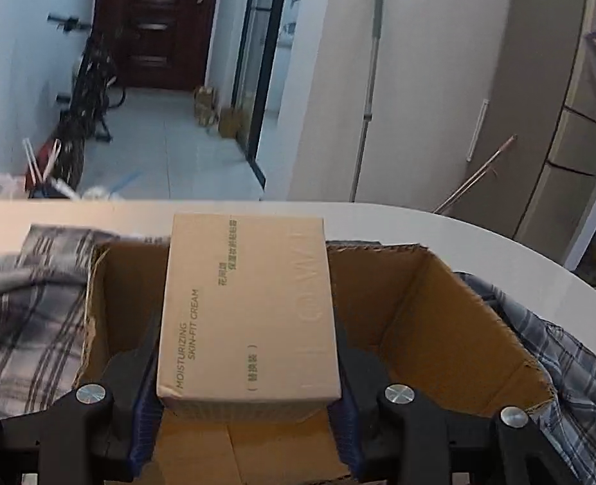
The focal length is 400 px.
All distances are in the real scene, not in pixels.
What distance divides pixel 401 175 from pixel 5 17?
187.0cm

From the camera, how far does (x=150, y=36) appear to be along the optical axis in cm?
327.4

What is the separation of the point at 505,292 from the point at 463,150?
5.233ft

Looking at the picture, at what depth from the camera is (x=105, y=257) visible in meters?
0.179

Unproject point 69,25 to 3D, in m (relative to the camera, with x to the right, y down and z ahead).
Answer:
(-1.042, -1.013, 1.415)

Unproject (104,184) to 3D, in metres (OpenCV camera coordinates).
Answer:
(-1.013, -0.299, 1.889)

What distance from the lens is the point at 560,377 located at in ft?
0.927

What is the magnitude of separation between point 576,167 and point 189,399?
191.6 cm

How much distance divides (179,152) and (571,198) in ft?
7.592

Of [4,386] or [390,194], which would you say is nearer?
[4,386]

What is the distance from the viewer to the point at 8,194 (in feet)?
4.111

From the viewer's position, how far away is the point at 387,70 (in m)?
1.465

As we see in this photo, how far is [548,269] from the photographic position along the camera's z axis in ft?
1.664

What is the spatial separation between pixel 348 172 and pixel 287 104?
39.3cm

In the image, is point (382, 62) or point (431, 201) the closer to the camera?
point (382, 62)

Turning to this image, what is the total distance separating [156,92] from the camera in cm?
358.1

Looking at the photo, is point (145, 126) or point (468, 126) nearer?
point (468, 126)

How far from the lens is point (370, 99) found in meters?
1.494

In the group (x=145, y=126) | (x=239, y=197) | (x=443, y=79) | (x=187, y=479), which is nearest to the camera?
(x=187, y=479)

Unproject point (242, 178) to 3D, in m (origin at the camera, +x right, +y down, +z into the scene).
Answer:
(-0.332, -0.380, 2.330)

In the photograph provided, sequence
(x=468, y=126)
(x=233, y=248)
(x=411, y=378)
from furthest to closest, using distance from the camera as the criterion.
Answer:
(x=468, y=126) → (x=411, y=378) → (x=233, y=248)

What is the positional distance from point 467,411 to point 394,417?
0.176 m

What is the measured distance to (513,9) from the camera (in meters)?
1.442
